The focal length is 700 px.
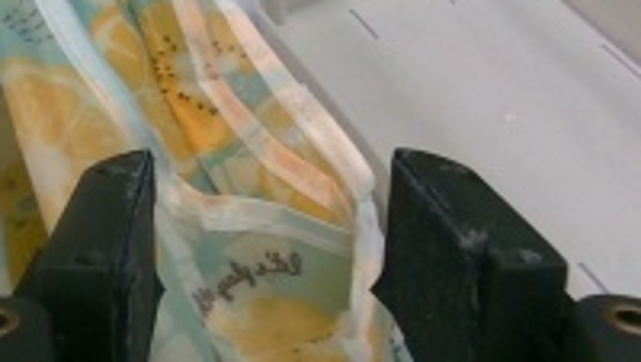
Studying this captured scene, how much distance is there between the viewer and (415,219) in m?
0.096

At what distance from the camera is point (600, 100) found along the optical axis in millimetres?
450

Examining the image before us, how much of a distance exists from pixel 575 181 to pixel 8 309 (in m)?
0.391

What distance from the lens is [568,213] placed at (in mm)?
404

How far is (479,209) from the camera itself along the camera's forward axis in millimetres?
88

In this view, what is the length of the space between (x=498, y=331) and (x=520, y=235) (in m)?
0.011

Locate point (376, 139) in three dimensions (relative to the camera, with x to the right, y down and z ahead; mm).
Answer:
(33, -26, 436)

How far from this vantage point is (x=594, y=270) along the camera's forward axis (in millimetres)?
383

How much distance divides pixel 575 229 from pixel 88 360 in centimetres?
36.5

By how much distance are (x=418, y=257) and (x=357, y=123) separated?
35.1 cm

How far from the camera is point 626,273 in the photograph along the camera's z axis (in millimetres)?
382

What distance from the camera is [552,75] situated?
46.3 cm

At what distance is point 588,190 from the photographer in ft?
1.353

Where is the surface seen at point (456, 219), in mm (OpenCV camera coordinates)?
(16, 5, 86)

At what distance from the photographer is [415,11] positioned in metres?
0.500

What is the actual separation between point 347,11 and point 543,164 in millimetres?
175

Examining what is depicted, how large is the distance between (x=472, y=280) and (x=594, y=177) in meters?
0.364

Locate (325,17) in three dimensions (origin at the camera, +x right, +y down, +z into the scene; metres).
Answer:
(0.002, -0.116, 0.499)
